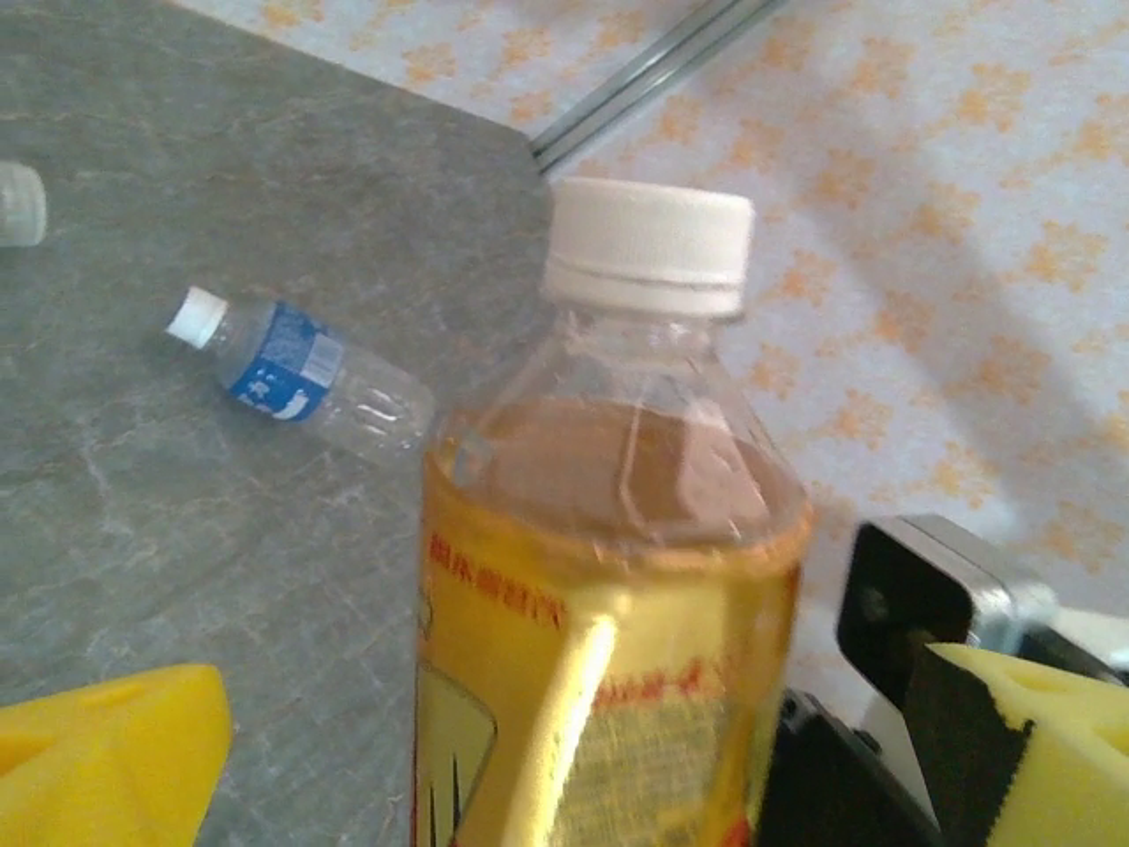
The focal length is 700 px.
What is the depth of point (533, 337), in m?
0.679
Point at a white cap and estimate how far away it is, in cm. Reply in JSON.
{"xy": [650, 244], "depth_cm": 10.3}
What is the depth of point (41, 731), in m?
0.073
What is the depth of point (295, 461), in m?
0.446
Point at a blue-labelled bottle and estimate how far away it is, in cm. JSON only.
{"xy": [300, 371], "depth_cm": 40.1}
